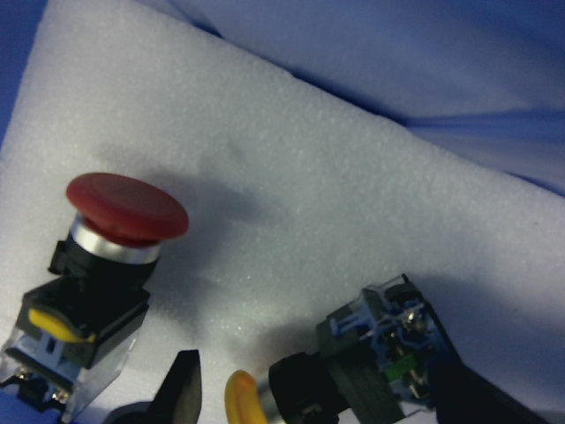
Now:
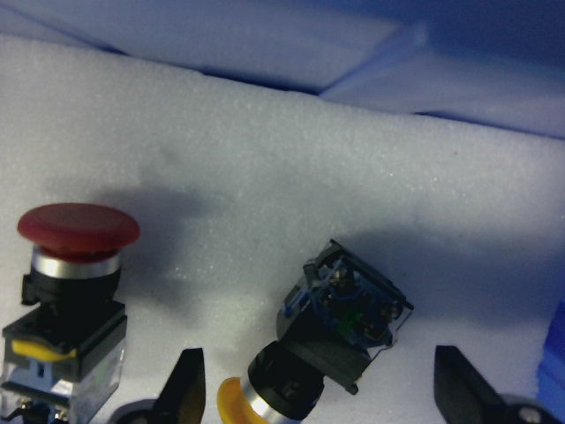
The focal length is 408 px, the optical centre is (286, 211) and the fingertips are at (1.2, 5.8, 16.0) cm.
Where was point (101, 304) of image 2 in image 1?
[130, 291]
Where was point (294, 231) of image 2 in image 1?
[344, 262]
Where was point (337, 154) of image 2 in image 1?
[411, 193]
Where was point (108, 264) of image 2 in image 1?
[148, 253]
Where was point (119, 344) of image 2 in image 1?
[133, 333]
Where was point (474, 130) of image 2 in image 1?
[562, 204]
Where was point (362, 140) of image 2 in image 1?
[441, 185]
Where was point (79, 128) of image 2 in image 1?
[150, 100]
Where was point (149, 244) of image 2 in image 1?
[191, 237]
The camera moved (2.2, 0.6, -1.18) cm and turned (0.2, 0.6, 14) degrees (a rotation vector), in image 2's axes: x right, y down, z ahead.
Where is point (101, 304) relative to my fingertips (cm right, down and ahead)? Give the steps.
Same point in image 1: (130, 291)
Lens distortion: small
Corrected for the turn = (130, 291) rotated by (-0.2, -0.6, -14) degrees = (149, 329)
Parallax in x = 149 − 101 = 48 px
Pixels from centre = 149 − 286 = -137 px
Depth = (focal length × move right − pixels from centre × move ahead) / parallax = (408 × 2.2 − (-137) × (-1.18)) / 48 = (897.6 − 161.66) / 48 = 735.94 / 48 = 15.3 cm
Right of the camera = (x − centre x) × depth / focal length = (101 − 286) × 15.3 / 408 = -6.9 cm
Down from the camera = (y − centre y) × depth / focal length = (304 − 211) × 15.3 / 408 = 3.5 cm
From the fingertips = (right, down, depth) − fingertips = (-6.9, 3.5, 15.3) − (1.2, 5.8, 16.0) = (-8.1, -2.3, -0.7) cm
If I closed now, would that point be between the fingertips? no
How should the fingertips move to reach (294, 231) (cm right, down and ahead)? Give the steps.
Same point in image 1: (344, 262)
Lens distortion: small
Corrected for the turn = (344, 262) rotated by (-0.2, -0.6, -14) degrees = (350, 248)
Parallax in x = 350 − 294 = 56 px
Pixels from centre = 350 − 286 = 64 px
Depth = (focal length × move right − pixels from centre × move ahead) / parallax = (408 × 2.2 − 64 × (-1.18)) / 56 = (897.6 − (-75.52)) / 56 = 973.12 / 56 = 17.4 cm
Right of the camera = (x − centre x) × depth / focal length = (294 − 286) × 17.4 / 408 = 0.3 cm
Down from the camera = (y − centre y) × depth / focal length = (231 − 211) × 17.4 / 408 = 0.9 cm
From the fingertips = (right, down, depth) − fingertips = (0.3, 0.9, 17.4) − (1.2, 5.8, 16.0) = (-0.9, -4.9, 1.4) cm
If I closed now, would that point be between the fingertips? no
